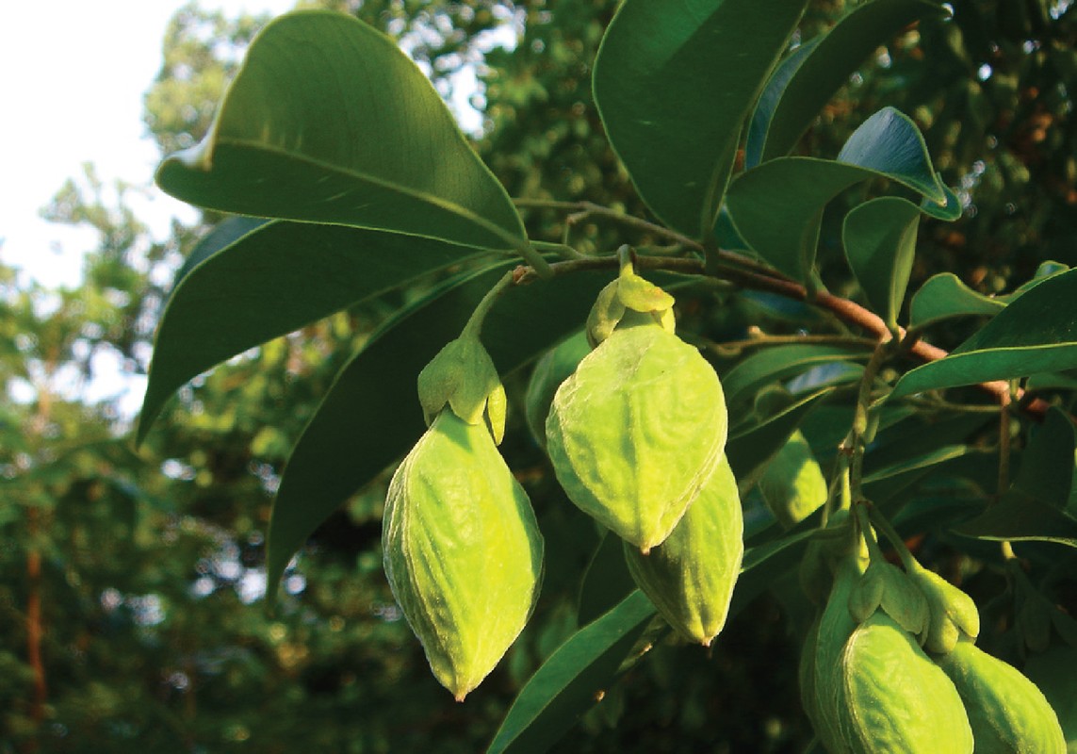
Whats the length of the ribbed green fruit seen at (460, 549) Approximately 0.031 m.
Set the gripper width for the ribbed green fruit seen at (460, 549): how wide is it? Approximately 0.017 m.
